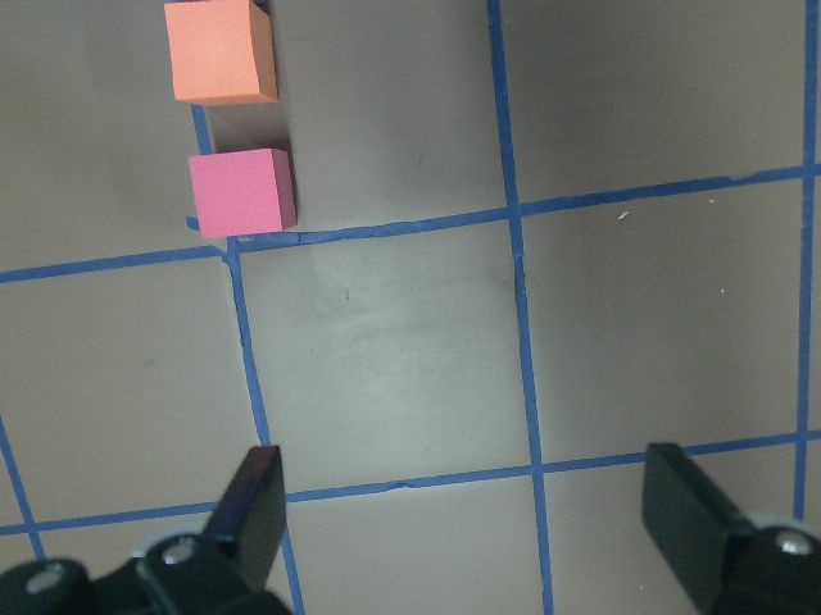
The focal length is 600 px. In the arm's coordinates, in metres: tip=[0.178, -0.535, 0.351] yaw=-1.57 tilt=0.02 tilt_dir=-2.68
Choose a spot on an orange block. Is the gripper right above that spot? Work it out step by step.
Orange block: at (221, 44)
Going straight down, the gripper lands at: (440, 257)
Gap right in the image ≈ -0.149 m
Gap up in the image ≈ 0.157 m
Image right, in the arm's axes = (cos(yaw), sin(yaw)) = (cos(-1.57), sin(-1.57)) = (0.001, -1.000)
Image up, in the arm's axes = (-sin(yaw), cos(yaw)) = (1.000, 0.001)
Move = gap right × image right + gap up × image up = -0.149 × (0.001, -1.000) + 0.157 × (1.000, 0.001) = (0.157, 0.149) m
New position = tip + move = (0.178, -0.535) + (0.157, 0.149) = (0.335, -0.386) m
Distance to move = √(0.157² + 0.149²) = 0.216 m
Lined up (within 0.02 m)? 0.216 ≥ 0.02, so no
